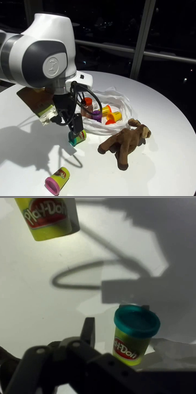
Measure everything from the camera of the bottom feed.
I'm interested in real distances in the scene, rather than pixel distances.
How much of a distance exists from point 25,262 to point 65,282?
49mm

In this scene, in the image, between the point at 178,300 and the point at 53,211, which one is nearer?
the point at 53,211

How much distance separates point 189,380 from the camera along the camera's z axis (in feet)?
0.284

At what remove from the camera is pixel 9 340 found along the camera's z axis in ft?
0.891

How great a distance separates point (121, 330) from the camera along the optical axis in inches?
8.07

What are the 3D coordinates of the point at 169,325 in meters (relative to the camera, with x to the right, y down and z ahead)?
(0.090, 0.037, 0.246)

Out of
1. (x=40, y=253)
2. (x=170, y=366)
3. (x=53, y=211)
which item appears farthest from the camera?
(x=40, y=253)

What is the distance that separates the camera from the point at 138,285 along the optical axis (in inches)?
9.09

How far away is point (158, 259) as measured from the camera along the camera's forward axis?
218 mm

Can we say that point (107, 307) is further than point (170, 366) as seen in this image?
Yes

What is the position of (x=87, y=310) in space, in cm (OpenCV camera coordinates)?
(-1.2, 1.8, 24.7)

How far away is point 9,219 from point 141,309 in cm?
17.3

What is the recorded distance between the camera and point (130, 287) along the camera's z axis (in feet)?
0.764

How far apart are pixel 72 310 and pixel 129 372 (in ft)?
0.560

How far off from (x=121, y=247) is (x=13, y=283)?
0.435ft

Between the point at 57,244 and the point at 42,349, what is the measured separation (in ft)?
0.463

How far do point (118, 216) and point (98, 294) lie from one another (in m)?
0.089

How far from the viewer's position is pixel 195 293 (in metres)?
0.229

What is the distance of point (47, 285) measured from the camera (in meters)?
0.240

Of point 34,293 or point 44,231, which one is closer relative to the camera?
point 44,231

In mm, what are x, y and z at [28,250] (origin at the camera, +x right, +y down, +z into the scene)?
(-76, -51, 226)

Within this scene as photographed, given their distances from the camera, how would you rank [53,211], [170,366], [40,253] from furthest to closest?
[40,253] → [170,366] → [53,211]

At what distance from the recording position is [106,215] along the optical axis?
20.7cm
